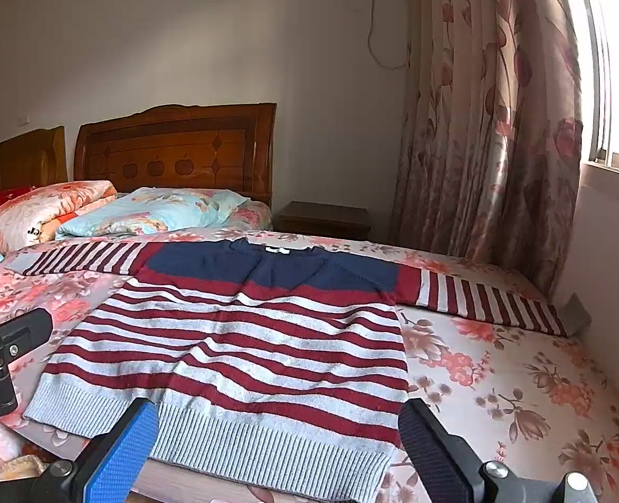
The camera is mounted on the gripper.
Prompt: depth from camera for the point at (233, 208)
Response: 5.4 feet.

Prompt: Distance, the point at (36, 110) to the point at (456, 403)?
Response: 9.4 feet.

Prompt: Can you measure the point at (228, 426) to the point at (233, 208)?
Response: 4.9 feet.

